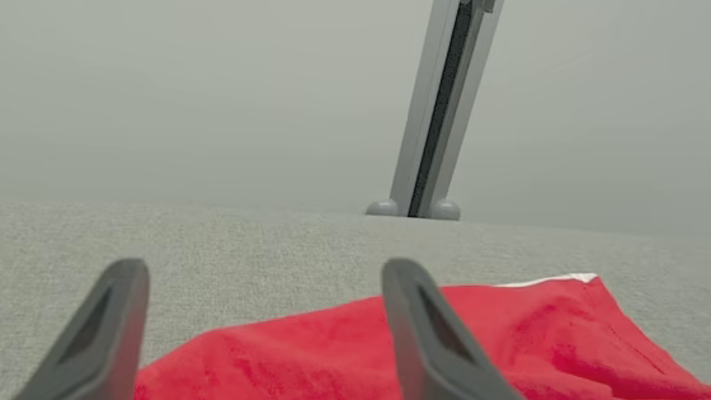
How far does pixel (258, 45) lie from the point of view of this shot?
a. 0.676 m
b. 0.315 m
a
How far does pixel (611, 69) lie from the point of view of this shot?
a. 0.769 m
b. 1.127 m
a
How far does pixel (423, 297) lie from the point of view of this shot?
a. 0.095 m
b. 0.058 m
a
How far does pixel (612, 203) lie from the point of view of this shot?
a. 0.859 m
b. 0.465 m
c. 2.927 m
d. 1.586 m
a
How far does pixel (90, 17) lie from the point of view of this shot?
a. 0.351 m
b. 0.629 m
b
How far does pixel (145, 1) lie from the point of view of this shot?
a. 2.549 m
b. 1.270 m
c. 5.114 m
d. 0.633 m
d
